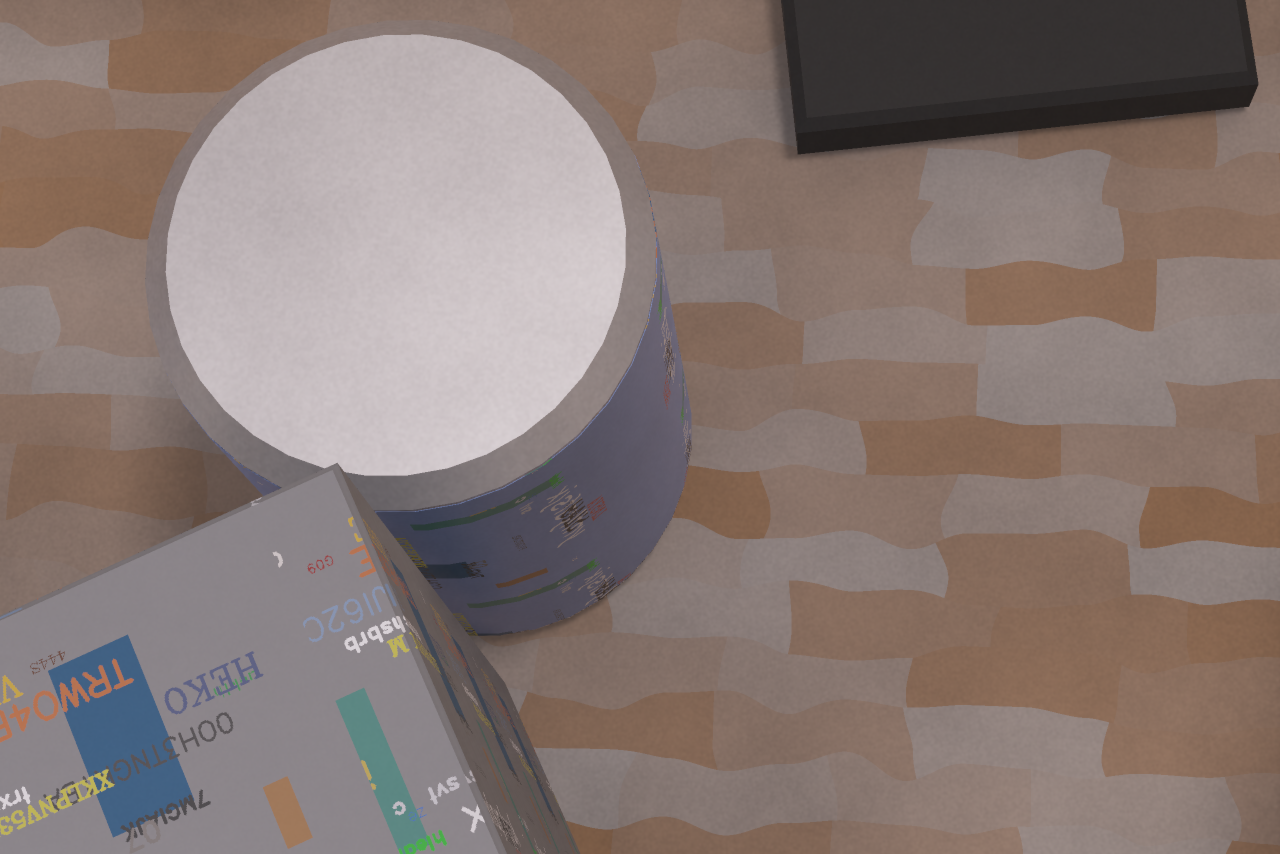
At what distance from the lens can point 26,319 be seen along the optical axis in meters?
0.491

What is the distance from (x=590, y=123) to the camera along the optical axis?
375 mm

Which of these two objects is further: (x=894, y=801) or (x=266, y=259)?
(x=894, y=801)

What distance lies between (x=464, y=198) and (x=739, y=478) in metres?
0.117

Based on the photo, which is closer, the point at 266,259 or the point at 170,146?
the point at 266,259

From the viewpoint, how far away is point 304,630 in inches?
11.84

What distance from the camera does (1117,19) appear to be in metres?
0.475

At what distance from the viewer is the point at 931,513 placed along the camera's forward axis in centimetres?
46.9

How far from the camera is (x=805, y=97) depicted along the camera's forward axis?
475 millimetres

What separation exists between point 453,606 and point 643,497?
37 mm

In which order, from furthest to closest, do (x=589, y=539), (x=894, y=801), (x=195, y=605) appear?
(x=894, y=801), (x=589, y=539), (x=195, y=605)

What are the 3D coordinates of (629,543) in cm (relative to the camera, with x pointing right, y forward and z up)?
(-0.2, 44.6, -2.0)

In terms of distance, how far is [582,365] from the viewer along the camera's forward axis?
14.41 inches

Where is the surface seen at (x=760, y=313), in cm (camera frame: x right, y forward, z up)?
(2.2, 48.1, 2.1)

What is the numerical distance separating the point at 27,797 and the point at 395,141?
0.119 metres

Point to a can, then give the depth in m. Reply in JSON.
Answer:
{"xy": [433, 309], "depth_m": 0.370}

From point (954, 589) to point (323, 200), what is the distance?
0.149m

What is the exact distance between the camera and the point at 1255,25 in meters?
0.488
